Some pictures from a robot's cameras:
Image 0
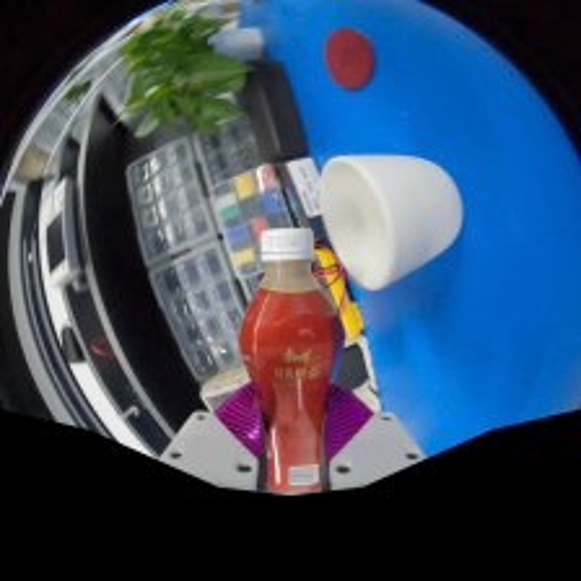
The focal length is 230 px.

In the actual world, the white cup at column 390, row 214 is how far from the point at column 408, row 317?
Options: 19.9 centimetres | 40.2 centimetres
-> 19.9 centimetres
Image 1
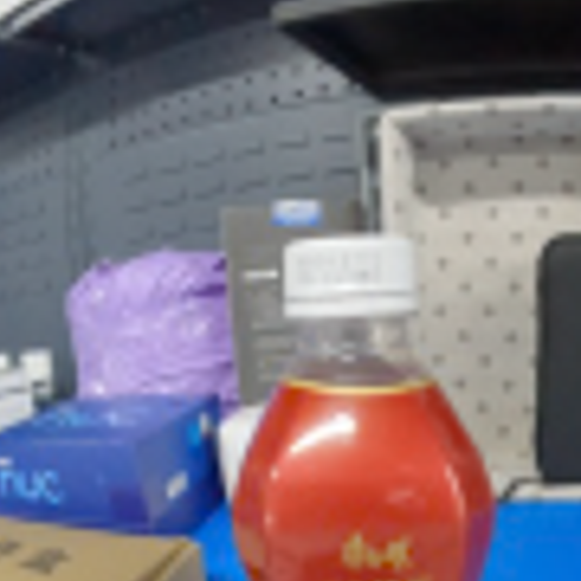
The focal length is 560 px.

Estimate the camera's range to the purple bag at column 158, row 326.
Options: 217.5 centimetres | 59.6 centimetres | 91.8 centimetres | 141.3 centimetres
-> 59.6 centimetres
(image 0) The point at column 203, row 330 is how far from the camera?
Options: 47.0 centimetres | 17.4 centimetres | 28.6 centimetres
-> 47.0 centimetres
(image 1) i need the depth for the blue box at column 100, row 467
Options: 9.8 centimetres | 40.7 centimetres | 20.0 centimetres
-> 40.7 centimetres
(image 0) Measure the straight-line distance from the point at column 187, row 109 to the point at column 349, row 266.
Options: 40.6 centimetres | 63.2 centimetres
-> 40.6 centimetres
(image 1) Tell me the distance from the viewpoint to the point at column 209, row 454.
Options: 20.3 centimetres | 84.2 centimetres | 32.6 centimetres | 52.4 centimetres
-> 52.4 centimetres
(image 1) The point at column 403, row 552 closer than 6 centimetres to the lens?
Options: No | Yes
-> No
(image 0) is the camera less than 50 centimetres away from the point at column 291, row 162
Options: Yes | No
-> Yes
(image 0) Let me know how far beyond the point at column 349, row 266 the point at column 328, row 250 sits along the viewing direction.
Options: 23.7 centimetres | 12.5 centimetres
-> 23.7 centimetres
